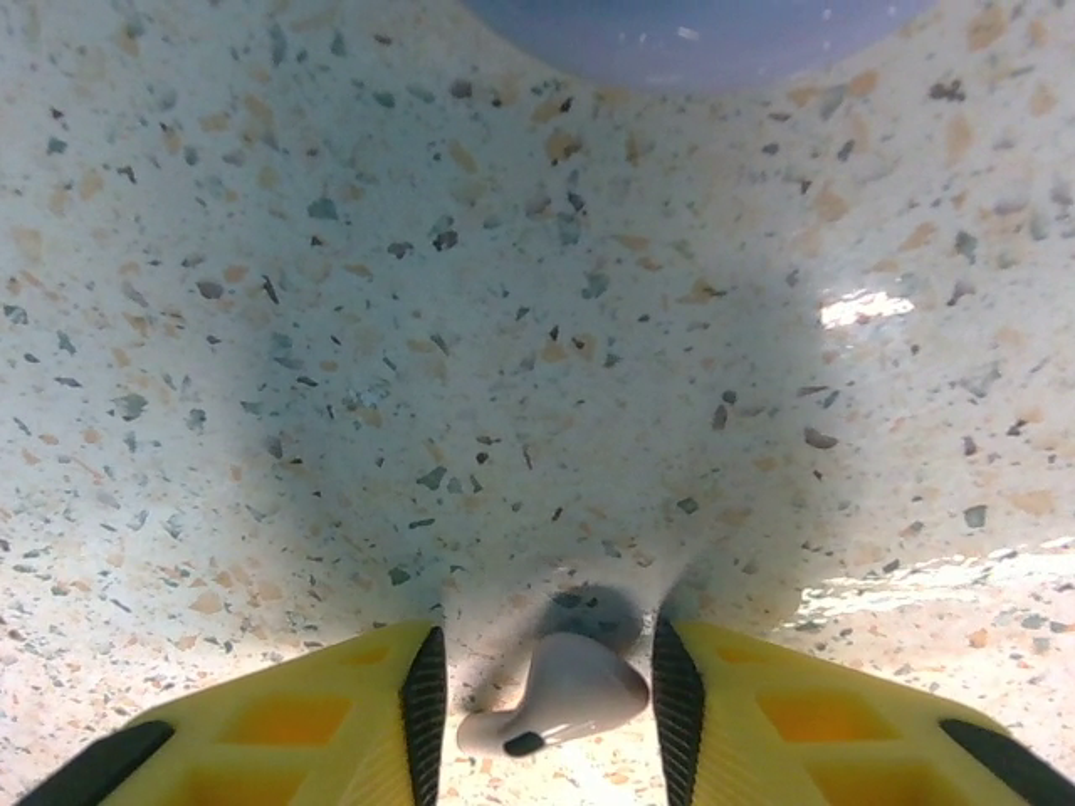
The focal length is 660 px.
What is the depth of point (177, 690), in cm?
10.6
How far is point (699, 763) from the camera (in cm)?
7.1
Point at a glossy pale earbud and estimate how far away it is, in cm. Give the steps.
Location: (583, 689)
Edge pixels: (534, 653), (561, 743)
Span in the image = √((561 − 534)² + (743 − 653)²) = 94 px
Physical span ≈ 1.2 cm
Depth = focal length × physical span / span in the image = 660 × 1.2 / 94 = 8.4 cm
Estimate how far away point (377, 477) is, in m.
0.081
